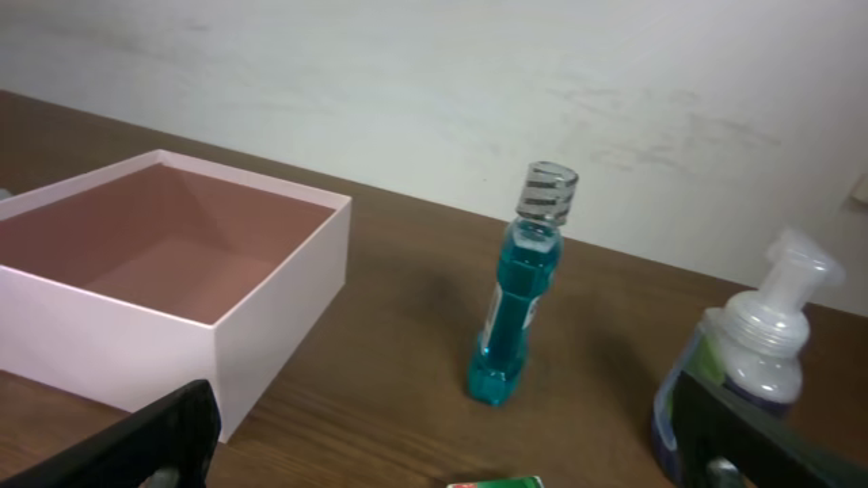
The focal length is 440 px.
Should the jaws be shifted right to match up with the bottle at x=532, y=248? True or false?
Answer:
true
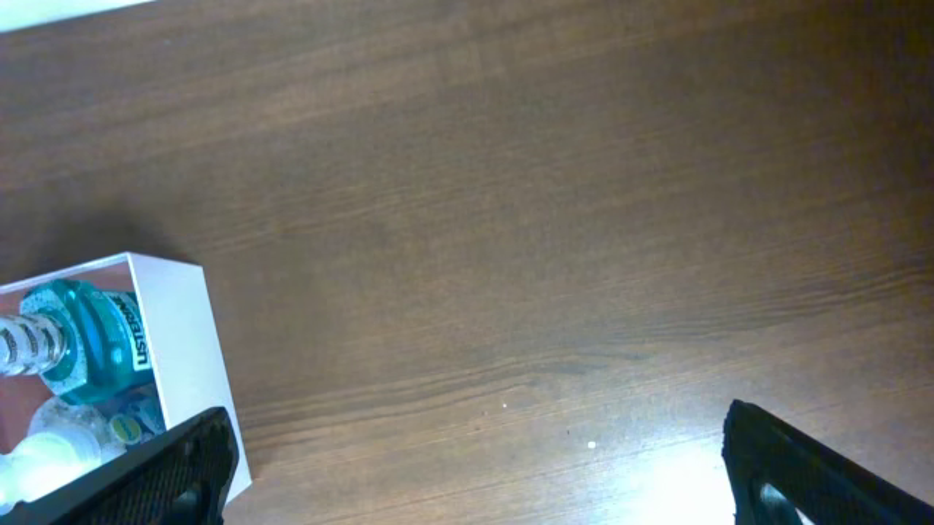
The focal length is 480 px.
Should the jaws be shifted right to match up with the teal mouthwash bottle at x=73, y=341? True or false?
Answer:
false
